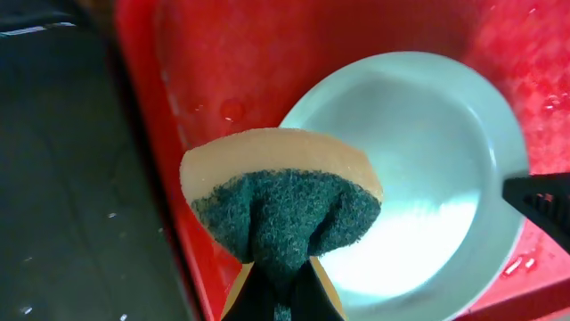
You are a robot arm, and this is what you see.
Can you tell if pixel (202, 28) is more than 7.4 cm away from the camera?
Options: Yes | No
Yes
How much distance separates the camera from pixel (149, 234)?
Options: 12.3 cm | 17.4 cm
17.4 cm
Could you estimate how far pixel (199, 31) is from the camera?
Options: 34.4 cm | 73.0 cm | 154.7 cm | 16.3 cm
16.3 cm
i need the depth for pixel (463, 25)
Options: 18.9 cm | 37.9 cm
18.9 cm
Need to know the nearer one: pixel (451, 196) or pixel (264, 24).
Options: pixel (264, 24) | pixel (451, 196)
pixel (264, 24)
